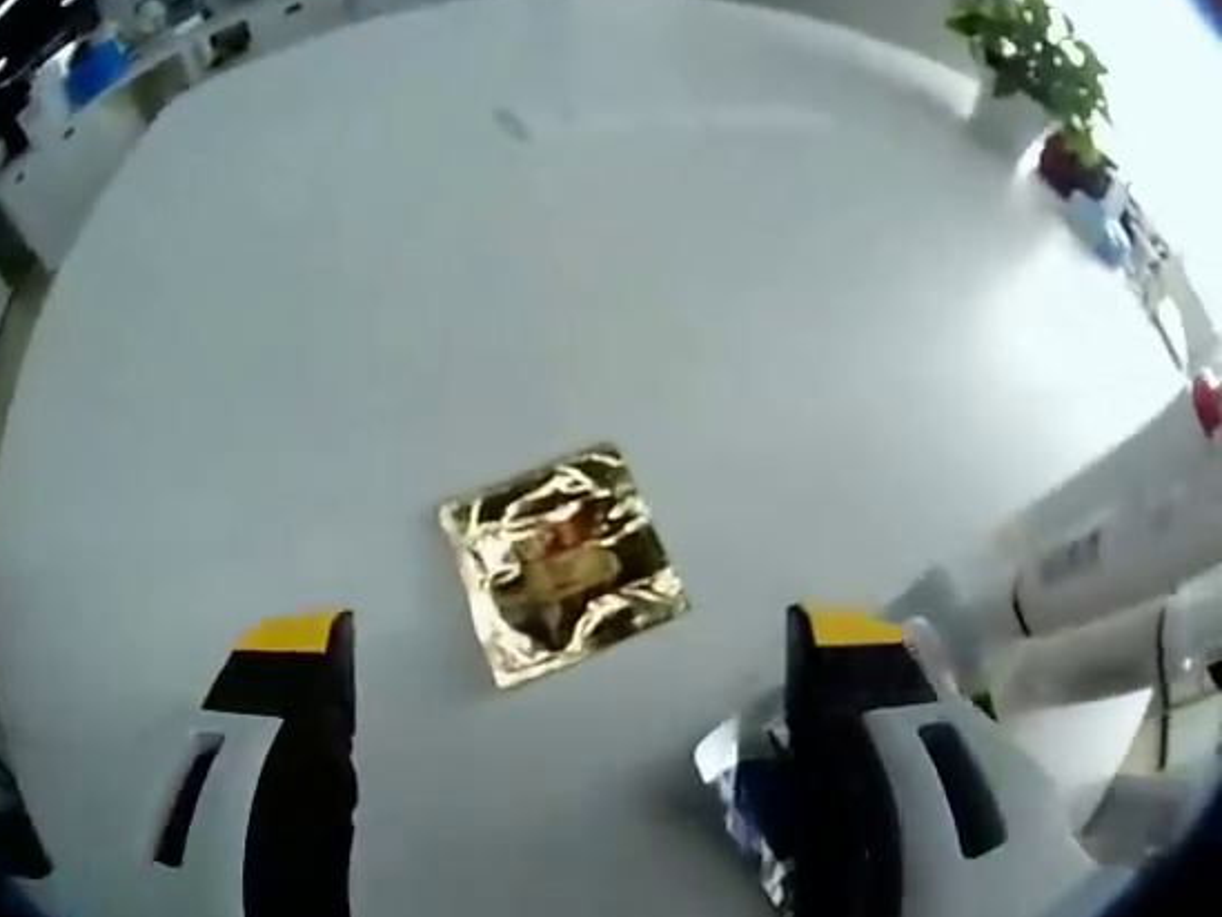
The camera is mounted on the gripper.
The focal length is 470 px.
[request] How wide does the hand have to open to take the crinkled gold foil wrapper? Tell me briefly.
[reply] Roughly 61mm.
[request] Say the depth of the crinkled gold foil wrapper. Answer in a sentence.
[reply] It's about 140mm away.
